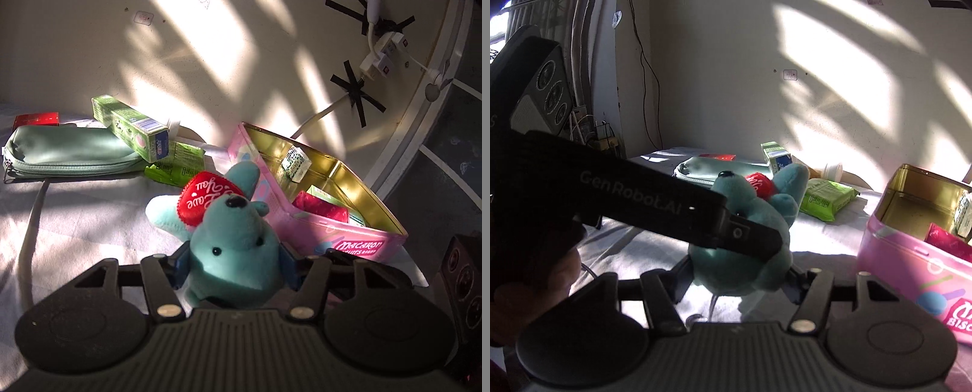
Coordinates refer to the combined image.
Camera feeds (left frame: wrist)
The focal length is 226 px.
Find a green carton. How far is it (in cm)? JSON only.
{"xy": [129, 130], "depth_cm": 25.4}
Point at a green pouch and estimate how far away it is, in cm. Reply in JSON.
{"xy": [66, 154], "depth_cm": 22.5}
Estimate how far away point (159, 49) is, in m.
0.33
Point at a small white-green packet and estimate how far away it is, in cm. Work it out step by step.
Pixel: (297, 163)
Edges: (287, 177), (303, 151)
Size in the image = √((303 - 287)² + (177 - 151)²) = 31 px
True size ≈ 6.8 cm
Depth = focal length × true size / size in the image = 226 × 6.8 / 31 = 49.6 cm
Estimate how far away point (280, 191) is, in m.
0.25
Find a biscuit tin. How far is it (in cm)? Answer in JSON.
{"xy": [355, 241], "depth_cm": 27.9}
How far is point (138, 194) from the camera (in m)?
0.25
